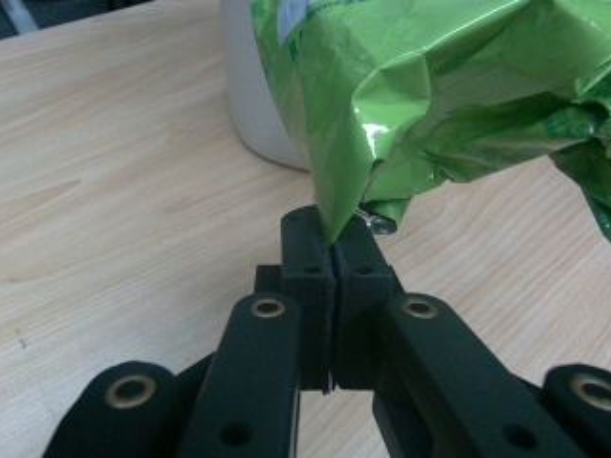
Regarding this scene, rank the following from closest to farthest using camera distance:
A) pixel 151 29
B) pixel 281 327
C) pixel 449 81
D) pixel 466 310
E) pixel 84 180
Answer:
1. pixel 281 327
2. pixel 449 81
3. pixel 466 310
4. pixel 84 180
5. pixel 151 29

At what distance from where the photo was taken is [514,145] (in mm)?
97

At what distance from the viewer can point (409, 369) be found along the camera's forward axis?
0.065 metres

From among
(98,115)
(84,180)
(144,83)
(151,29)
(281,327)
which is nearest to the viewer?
(281,327)

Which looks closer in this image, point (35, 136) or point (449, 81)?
point (449, 81)

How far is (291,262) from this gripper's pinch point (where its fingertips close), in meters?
0.029

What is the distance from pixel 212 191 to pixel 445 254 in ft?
0.486

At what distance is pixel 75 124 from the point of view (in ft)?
0.939

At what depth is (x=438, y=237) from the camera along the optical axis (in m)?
0.259

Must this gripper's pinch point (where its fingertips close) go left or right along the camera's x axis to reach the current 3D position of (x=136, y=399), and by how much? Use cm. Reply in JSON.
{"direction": "left", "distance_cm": 2.6}

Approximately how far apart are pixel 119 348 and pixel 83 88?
0.715ft

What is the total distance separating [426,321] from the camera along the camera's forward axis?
0.072 meters

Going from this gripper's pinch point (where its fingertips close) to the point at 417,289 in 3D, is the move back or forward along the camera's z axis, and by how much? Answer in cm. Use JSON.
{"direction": "forward", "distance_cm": 12.2}

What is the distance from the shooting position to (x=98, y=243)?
0.231 m

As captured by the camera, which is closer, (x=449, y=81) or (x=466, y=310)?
(x=449, y=81)

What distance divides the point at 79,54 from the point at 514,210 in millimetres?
359

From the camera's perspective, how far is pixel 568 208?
0.284m

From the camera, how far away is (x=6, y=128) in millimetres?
277

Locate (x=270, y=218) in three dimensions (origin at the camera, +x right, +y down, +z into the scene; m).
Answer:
(-0.022, -0.006, 0.254)

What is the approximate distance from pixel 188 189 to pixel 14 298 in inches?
4.44

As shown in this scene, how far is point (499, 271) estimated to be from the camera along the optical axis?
24.8cm

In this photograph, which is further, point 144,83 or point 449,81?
point 144,83

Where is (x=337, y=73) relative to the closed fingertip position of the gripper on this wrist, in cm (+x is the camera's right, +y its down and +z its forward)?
(0.3, -3.8, -3.3)

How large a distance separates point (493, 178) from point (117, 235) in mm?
250

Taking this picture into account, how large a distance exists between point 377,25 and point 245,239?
0.576 ft

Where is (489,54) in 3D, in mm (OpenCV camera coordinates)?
(36, -35, 84)

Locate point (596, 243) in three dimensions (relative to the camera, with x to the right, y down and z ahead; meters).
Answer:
(0.181, 0.009, 0.268)
